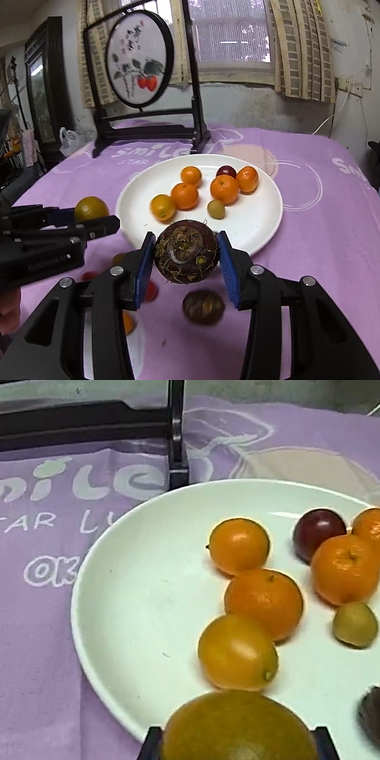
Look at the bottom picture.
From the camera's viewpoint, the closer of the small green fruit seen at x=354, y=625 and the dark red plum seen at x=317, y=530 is the small green fruit.
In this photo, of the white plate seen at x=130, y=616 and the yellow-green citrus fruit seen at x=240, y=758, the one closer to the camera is the yellow-green citrus fruit.
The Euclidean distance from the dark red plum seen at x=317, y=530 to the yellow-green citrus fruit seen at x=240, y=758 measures 0.221 m.
